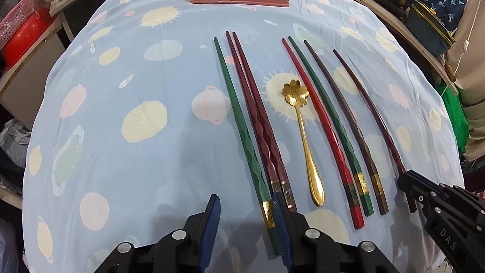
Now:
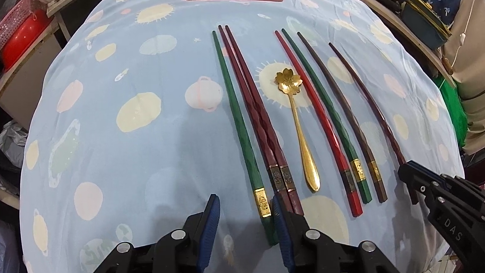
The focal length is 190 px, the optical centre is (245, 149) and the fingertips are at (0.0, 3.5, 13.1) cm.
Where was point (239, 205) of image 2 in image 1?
[245, 217]
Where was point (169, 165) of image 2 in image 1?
[176, 178]
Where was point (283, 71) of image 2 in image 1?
[290, 82]
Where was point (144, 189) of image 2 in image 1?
[152, 203]
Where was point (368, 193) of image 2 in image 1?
[370, 207]
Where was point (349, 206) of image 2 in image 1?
[351, 219]
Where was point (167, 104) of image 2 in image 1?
[172, 114]
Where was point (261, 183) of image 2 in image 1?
[268, 195]
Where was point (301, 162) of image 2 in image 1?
[307, 176]
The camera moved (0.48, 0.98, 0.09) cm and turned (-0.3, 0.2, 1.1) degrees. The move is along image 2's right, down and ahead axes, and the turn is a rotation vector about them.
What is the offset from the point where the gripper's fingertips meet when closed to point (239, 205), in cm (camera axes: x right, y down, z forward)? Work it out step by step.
Same point in image 1: (245, 217)
Lens distortion: too large to triangulate
Depth by eye ≈ 12.6 cm
Right of the camera = (x - centre x) × depth / focal length = (239 - 245) × 12.6 / 190 = -0.4 cm
Down from the camera = (y - centre y) × depth / focal length = (205 - 149) × 12.6 / 190 = 3.7 cm
Offset = (right, down, depth) - fingertips = (-0.4, 3.7, 12.6) - (0.0, 3.5, 13.1) = (-0.4, 0.2, -0.5) cm
If I closed now, would that point be between the fingertips? yes
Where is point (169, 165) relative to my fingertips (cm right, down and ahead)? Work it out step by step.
Same point in image 1: (176, 178)
Lens distortion: small
Corrected for the turn = (176, 178) rotated by (0.3, -0.2, -1.1) degrees = (176, 178)
Disparity in y = 178 - 165 = 13 px
Pixels from centre = 178 - 149 = 29 px
Depth = (focal length × move down - pixels from centre × move ahead) / disparity = (190 × 0.98 - 29 × 0.09) / 13 = (186.2 - 2.61) / 13 = 183.59 / 13 = 14.1 cm
Right of the camera ≈ -6.0 cm
Down from the camera ≈ 1.2 cm
Offset = (right, down, depth) - fingertips = (-6.0, 1.2, 14.1) - (0.0, 3.5, 13.1) = (-6.0, -2.3, 1.0) cm
If I closed now, would that point be between the fingertips? no
